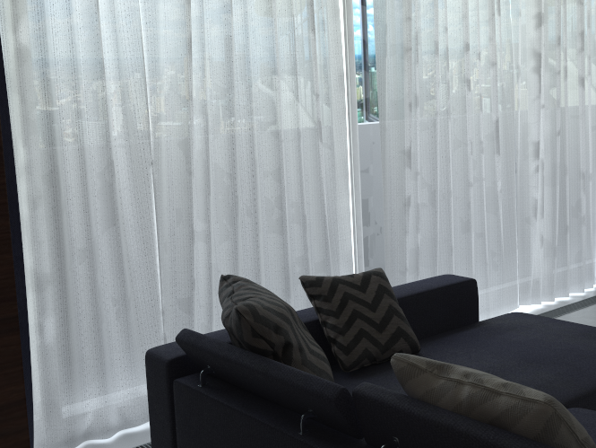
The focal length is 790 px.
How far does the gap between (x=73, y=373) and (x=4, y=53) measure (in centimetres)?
128

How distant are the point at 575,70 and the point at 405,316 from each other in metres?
2.52

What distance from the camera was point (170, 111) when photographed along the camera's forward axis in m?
3.38

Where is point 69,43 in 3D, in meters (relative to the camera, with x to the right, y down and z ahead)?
(-0.89, -0.70, 3.03)

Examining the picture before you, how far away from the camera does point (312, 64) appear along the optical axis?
3765 millimetres

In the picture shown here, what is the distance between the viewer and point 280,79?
3.75m

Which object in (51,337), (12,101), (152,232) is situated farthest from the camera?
(152,232)

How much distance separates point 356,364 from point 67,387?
3.80ft

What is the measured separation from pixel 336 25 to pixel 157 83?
1.05 metres

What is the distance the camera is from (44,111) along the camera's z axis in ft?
9.74

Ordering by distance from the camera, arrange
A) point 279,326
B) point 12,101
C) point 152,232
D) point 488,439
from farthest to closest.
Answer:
1. point 152,232
2. point 12,101
3. point 279,326
4. point 488,439

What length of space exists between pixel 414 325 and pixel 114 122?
1534 mm

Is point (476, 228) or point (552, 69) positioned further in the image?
point (552, 69)

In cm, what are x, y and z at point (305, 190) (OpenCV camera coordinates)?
(3, -16, 389)

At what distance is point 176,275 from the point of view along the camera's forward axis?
3.45 meters

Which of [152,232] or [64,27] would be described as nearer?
[64,27]

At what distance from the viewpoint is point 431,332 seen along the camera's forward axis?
352cm

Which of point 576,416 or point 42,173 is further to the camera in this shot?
point 42,173

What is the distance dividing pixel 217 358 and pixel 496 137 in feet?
8.83

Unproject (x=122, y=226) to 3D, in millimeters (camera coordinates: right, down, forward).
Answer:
(-732, 11, 3276)

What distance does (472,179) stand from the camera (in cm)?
448

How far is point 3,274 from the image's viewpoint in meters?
1.27

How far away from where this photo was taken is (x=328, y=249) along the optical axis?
3.92 metres
